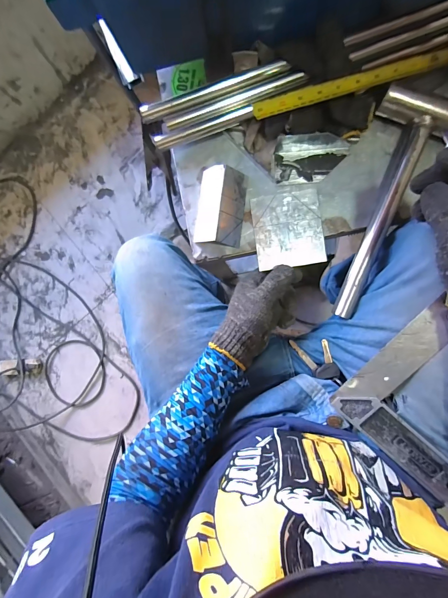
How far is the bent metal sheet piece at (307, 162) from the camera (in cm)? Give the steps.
Opposite edges: (273, 158), (349, 152)
Real size ≈ 10.3 cm
Size in pixels = sqrt((349 - 273)^2 + (158 - 152)^2) = 76 px
Focal length ≈ 300 px
Distance = focal length * real size / size in pixels = 300 * 10.3 / 76 = 40.7 cm
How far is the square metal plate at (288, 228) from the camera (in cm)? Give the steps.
Opposite edges: (285, 187), (297, 267)
Real size ≈ 11.0 cm
Size in pixels = sqrt((297 - 285)^2 + (267 - 187)^2) = 81 px
Distance = focal length * real size / size in pixels = 300 * 11.0 / 81 = 40.7 cm
